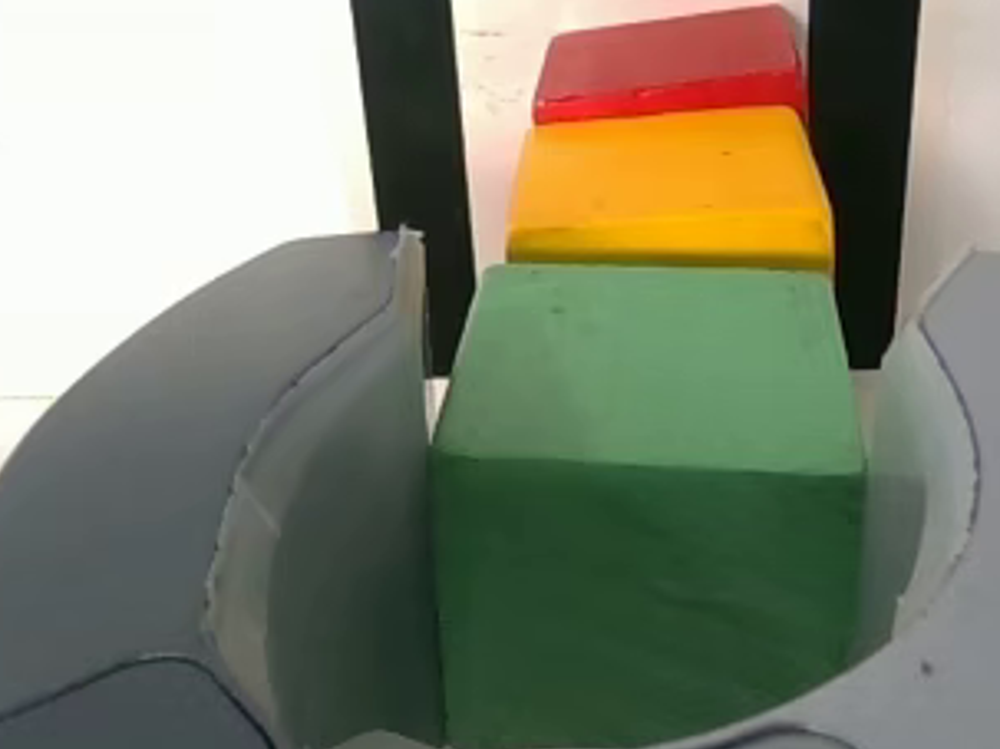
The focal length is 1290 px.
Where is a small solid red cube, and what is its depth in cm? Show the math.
Location: (737, 54)
Opposite edges: (541, 68), (795, 62)
Size in the image = sqrt((795 - 541)**2 + (68 - 62)**2) = 254 px
True size ~ 4.0 cm
Depth = focal length * true size / size in the image = 1290 * 4.0 / 254 = 20.3 cm
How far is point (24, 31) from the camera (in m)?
0.242
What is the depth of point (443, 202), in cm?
24.6
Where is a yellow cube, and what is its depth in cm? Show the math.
Location: (714, 186)
Opposite edges: (517, 181), (824, 192)
Size in the image = sqrt((824 - 517)**2 + (192 - 181)**2) = 307 px
True size ~ 4.0 cm
Depth = focal length * true size / size in the image = 1290 * 4.0 / 307 = 16.8 cm
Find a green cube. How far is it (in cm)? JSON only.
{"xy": [648, 466], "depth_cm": 11.7}
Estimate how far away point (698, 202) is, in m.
0.161
